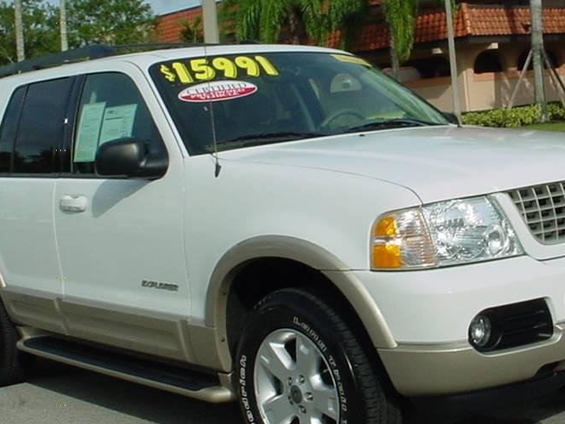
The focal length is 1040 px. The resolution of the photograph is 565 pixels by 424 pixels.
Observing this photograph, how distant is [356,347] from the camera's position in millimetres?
4148

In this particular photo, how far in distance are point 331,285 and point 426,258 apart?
54 cm

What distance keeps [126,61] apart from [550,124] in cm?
2918

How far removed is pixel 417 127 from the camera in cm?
549

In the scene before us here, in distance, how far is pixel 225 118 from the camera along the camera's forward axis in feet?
16.9

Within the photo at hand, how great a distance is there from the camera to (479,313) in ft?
12.8

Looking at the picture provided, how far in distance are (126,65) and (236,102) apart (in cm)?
70

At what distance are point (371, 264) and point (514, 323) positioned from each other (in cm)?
60

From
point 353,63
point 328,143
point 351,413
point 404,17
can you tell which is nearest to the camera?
point 351,413

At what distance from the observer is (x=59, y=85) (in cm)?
612

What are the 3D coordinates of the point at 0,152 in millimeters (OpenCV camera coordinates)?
(-1765, -374, 6554)

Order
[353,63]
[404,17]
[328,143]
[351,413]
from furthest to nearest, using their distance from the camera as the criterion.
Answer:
[404,17], [353,63], [328,143], [351,413]

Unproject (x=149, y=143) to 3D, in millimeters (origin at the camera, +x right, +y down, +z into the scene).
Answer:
(-660, -341, 5157)

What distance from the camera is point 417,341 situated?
3925 millimetres

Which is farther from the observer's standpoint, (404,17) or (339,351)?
(404,17)

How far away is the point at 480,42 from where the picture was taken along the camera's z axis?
36709 mm

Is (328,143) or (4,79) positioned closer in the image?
(328,143)

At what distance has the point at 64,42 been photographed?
70.8ft

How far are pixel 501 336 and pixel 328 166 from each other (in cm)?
102

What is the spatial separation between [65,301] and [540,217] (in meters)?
2.77

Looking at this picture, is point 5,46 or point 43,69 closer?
point 43,69

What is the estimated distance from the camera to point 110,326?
5.42 meters

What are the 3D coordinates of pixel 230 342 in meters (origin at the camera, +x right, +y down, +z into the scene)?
(-0.24, 0.60, 4.82)
